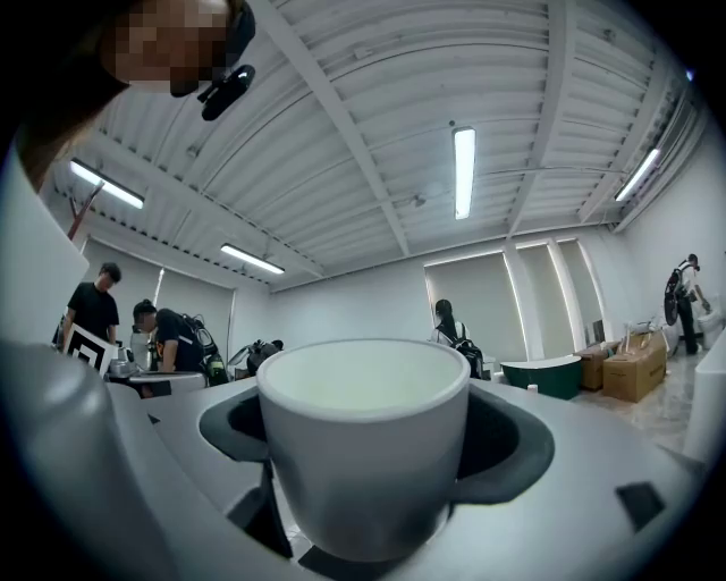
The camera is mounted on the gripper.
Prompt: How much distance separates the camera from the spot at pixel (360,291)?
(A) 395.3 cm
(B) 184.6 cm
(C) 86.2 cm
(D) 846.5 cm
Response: A

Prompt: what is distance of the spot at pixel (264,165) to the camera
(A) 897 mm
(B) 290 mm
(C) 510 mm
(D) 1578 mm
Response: D

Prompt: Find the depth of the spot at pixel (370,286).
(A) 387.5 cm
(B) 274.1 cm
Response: A

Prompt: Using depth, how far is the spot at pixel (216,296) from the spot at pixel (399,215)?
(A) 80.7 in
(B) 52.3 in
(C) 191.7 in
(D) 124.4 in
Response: C

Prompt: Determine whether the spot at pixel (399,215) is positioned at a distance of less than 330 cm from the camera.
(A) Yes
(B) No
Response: A

